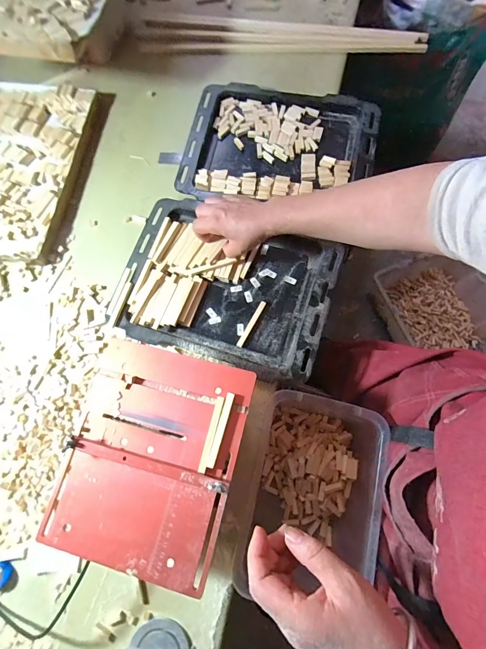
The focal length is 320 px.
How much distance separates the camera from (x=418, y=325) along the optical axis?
1144mm

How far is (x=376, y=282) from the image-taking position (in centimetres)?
117.0

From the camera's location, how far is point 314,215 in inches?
15.70

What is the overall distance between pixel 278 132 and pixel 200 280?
13.27 inches

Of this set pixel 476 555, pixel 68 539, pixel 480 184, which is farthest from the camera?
pixel 68 539

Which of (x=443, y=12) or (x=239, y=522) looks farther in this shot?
(x=443, y=12)

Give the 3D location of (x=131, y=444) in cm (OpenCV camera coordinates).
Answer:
(-13.2, 14.2, 37.8)

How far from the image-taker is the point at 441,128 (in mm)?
1269

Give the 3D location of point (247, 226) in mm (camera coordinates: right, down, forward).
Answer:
(7, -140, 458)

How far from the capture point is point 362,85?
3.487 ft

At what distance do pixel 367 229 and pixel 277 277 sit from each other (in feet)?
0.689

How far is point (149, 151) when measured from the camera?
0.647 meters

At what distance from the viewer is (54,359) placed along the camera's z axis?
0.534m

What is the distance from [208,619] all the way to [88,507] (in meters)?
0.237

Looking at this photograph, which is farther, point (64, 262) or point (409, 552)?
point (64, 262)

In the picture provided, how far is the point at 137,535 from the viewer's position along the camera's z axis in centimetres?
34.8

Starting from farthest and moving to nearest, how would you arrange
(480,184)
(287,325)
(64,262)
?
(64,262), (287,325), (480,184)

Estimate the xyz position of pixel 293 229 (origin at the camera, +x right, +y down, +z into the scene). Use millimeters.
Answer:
(69, -128, 431)

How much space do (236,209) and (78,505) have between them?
1.405 ft

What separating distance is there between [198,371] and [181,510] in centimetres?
15.5

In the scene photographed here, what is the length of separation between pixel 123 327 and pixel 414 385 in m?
0.459

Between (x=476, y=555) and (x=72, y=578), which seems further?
(x=72, y=578)

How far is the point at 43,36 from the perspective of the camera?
51.7cm
